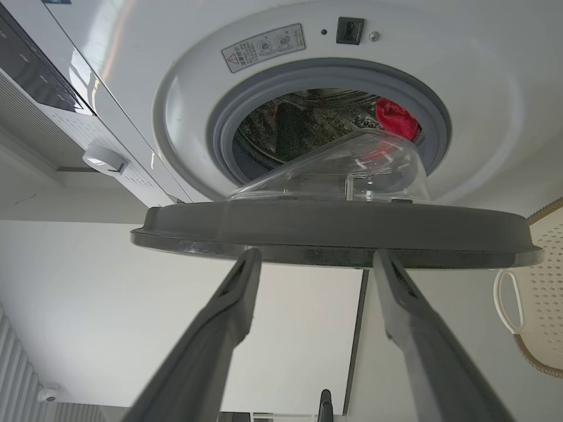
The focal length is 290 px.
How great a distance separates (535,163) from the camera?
368 millimetres

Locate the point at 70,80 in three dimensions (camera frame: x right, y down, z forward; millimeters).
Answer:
(-215, -133, 316)

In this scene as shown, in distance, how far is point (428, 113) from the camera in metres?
0.329

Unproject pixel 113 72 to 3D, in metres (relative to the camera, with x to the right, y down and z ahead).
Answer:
(-0.163, -0.134, 0.301)

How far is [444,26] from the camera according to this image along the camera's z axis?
23.5cm

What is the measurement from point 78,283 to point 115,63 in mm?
1182

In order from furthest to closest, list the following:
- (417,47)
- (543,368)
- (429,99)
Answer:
(543,368), (429,99), (417,47)

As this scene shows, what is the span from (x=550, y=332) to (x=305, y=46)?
1.869ft

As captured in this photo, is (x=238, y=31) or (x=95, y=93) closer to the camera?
(x=238, y=31)

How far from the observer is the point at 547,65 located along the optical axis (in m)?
0.240

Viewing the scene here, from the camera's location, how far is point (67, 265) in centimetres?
117.9

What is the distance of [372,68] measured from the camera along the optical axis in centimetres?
29.2

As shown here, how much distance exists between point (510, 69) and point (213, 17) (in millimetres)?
262

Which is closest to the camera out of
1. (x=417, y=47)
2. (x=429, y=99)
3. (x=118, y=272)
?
(x=417, y=47)

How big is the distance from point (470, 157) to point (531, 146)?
7.5cm

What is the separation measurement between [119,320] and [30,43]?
3.815 feet

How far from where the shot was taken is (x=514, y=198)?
18.23 inches

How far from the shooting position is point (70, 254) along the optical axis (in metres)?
1.172

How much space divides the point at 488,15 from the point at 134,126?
377 millimetres

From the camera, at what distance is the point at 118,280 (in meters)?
1.161

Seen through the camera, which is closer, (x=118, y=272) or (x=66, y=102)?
(x=66, y=102)

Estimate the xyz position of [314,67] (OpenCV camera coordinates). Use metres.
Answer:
(0.032, -0.143, 0.296)

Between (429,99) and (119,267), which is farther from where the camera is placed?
(119,267)
